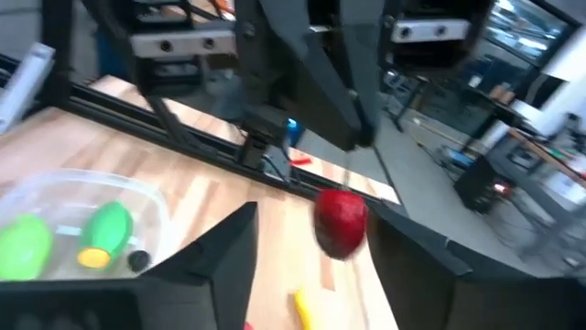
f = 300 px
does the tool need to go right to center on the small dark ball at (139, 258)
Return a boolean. false
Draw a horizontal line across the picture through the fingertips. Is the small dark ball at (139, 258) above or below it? below
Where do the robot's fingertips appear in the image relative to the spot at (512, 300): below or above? above
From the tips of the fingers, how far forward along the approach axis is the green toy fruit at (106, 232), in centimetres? 18.1
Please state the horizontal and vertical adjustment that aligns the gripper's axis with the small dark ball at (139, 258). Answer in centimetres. 18.7 to the left, 16.6 down
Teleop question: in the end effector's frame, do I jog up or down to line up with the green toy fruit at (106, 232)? down
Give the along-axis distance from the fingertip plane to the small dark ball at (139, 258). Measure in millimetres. 187
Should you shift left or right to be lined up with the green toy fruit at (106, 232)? left
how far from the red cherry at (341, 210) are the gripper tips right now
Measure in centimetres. 1.1
